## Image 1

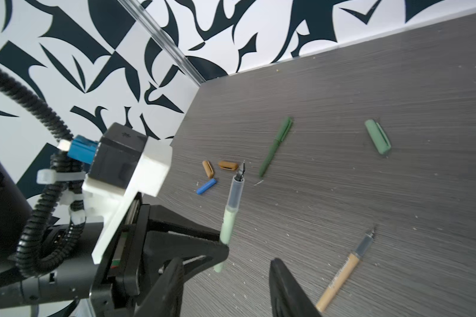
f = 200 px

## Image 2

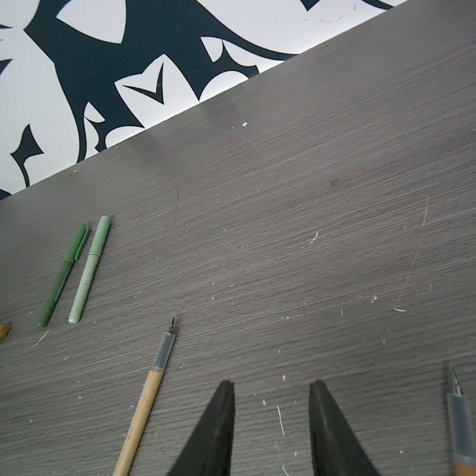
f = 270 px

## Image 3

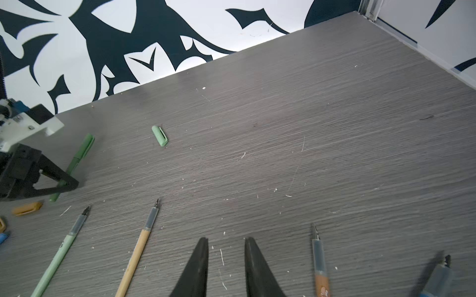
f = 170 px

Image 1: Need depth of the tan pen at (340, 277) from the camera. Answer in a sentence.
The distance between the lens and the tan pen at (340, 277) is 25.3 cm.

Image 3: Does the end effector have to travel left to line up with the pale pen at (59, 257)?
Yes

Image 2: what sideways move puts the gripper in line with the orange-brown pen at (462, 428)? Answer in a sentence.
The left-right offset of the orange-brown pen at (462, 428) with respect to the end effector is 10.5 cm to the right.

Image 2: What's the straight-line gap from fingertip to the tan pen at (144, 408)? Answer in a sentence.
Distance from the claw tips to the tan pen at (144, 408) is estimated at 18.1 cm.

